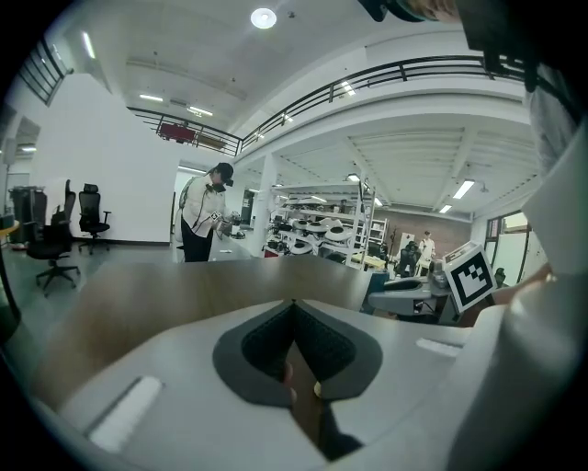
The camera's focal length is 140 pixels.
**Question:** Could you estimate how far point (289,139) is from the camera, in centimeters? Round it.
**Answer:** 229 centimeters.

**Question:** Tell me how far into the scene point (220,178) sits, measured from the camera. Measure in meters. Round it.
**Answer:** 1.21 meters.

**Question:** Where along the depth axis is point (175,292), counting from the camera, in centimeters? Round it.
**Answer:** 30 centimeters.

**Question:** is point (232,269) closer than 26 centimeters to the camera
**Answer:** Nope.

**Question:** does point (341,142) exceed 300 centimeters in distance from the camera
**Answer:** Nope.

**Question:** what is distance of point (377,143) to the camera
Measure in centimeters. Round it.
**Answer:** 202 centimeters.

